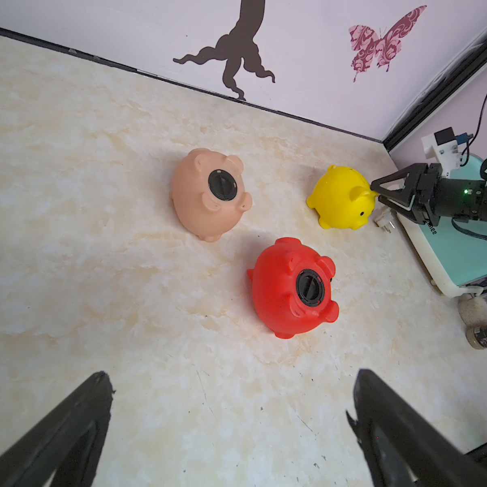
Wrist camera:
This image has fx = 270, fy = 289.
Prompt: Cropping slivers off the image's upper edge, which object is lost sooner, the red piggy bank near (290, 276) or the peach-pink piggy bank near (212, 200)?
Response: the peach-pink piggy bank

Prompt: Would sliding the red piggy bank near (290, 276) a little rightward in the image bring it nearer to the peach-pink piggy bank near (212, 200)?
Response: no

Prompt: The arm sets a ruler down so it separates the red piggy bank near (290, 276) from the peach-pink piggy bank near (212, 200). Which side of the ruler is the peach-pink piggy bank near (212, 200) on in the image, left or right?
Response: left

